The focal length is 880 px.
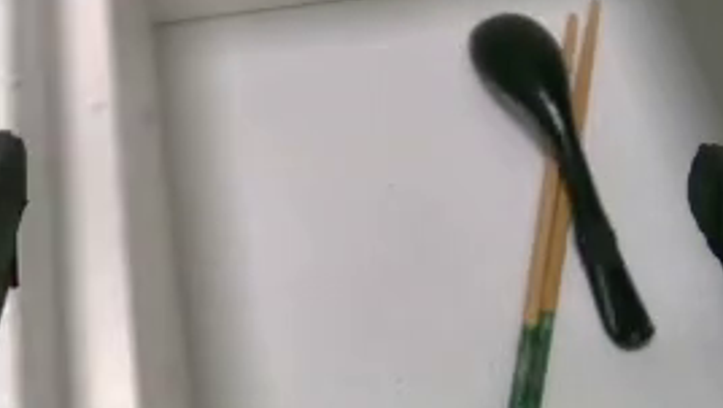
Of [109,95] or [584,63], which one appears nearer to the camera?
[109,95]

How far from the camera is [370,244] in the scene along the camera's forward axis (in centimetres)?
38.5

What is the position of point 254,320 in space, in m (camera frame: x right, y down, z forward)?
(-0.045, 0.048, 0.369)

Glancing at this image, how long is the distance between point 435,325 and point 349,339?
0.036 m

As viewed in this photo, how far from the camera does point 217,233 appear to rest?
0.386 m

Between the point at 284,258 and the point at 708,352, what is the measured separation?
177 millimetres

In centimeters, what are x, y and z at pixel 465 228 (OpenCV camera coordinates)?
(4.4, 1.0, 38.9)

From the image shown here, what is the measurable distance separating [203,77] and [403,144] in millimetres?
100

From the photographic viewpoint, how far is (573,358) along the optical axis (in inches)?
14.37

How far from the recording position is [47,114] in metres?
0.242

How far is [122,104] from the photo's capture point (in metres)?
0.279

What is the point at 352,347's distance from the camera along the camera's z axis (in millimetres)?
364

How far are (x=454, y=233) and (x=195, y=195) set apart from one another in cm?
11.6

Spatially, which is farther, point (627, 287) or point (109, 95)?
point (627, 287)

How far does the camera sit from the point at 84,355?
0.751 ft

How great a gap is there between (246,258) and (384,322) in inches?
2.59

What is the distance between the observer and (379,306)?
37.2 cm

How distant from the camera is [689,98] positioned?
16.45 inches

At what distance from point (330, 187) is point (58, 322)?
187mm

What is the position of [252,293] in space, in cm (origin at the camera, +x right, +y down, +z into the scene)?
(-4.7, 3.8, 37.4)
